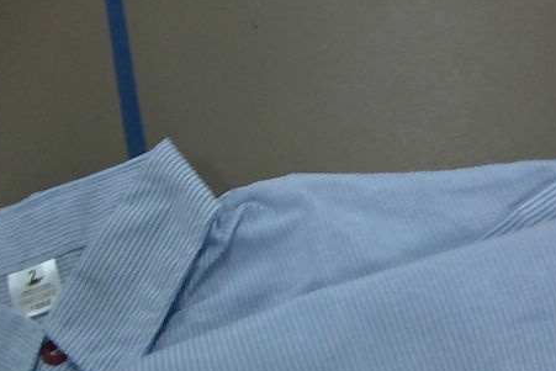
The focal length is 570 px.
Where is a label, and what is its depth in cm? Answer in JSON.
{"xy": [35, 287], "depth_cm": 26.9}
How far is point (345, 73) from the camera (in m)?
0.283
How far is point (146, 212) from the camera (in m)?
0.261
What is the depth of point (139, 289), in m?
0.257
